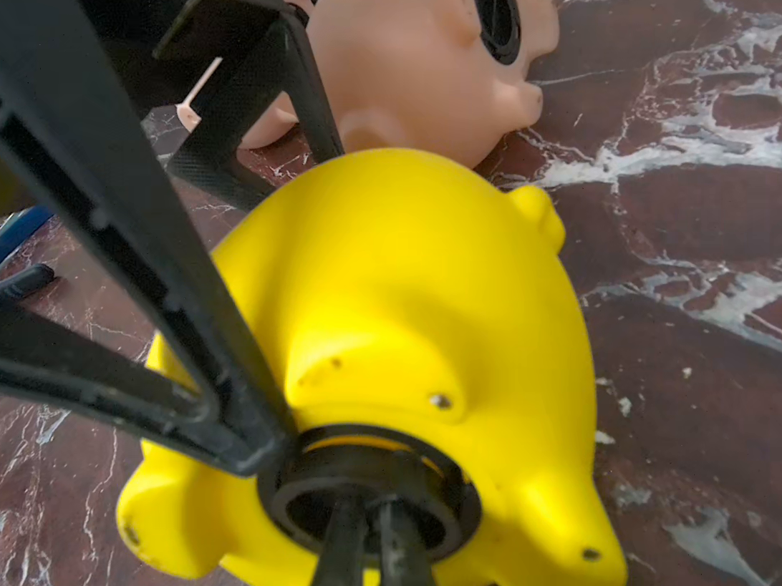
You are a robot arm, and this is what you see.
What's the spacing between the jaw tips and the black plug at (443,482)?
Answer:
The fingertips are 1.8 cm from the black plug at (443,482).
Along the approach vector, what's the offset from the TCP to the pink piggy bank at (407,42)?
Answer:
13.4 cm more.
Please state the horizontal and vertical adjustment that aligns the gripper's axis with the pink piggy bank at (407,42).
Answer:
To center the pink piggy bank at (407,42) on the tool axis, the gripper moves 1.3 cm to the right and 6.9 cm up.
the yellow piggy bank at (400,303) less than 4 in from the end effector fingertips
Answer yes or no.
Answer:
yes
